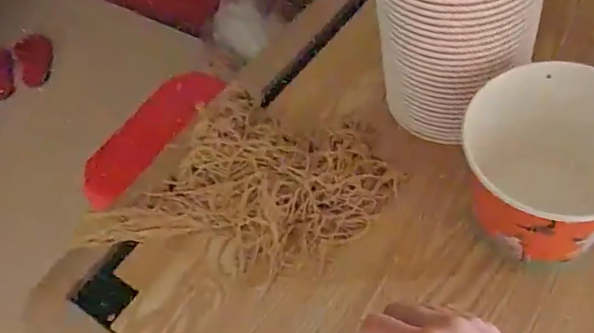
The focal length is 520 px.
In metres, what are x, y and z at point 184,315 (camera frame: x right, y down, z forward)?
(-0.105, 0.146, 0.528)

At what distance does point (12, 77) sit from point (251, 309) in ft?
1.02

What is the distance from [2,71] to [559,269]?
55.5 centimetres

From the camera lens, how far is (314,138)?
1.912ft

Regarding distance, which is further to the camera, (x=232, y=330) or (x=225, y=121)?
(x=225, y=121)

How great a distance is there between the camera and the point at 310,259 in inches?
20.62

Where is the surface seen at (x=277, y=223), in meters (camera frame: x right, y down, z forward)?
(-0.016, 0.057, 0.524)

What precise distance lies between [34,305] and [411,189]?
1.283 ft

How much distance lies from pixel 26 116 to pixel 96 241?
13.7 centimetres

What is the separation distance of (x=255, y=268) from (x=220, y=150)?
138 mm

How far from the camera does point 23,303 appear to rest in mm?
557

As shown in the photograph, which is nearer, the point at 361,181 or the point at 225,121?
the point at 361,181

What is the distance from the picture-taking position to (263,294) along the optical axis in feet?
1.69

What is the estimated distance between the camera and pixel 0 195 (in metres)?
0.55

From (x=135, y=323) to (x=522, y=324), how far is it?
37.2cm

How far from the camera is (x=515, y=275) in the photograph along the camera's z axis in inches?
18.43

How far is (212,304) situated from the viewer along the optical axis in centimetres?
52.6

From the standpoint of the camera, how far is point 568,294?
1.470ft

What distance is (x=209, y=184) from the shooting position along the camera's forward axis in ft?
1.90

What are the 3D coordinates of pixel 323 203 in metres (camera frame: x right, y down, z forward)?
(0.030, 0.039, 0.536)
